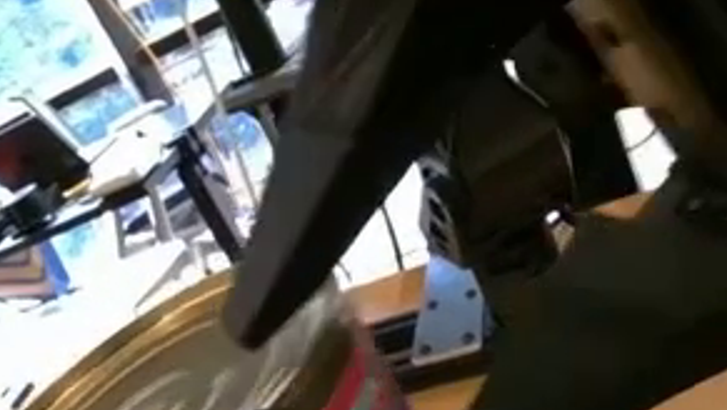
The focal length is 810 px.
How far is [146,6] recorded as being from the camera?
297.9 centimetres

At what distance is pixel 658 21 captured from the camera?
0.457ft

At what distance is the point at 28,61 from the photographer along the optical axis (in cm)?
313.8

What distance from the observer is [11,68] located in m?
3.154

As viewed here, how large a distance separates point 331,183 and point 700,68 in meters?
0.069

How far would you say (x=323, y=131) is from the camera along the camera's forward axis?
0.120m

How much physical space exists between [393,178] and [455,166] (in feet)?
1.167

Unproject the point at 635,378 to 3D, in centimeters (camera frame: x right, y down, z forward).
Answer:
(4.6, 3.0, 13.9)

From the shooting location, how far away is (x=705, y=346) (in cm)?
14.0

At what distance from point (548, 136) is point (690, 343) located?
0.346 metres

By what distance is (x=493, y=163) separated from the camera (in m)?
0.473

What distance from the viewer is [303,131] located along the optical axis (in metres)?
0.124

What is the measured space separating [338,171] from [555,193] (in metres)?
0.400

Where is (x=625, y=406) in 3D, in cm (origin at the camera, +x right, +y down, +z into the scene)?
(4.5, 3.5, 13.9)

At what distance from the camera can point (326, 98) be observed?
0.122 m

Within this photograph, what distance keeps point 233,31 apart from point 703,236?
0.909 meters

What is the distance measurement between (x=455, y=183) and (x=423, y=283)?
19.6cm

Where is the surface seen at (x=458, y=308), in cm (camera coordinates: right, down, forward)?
(6.5, 7.4, 57.1)
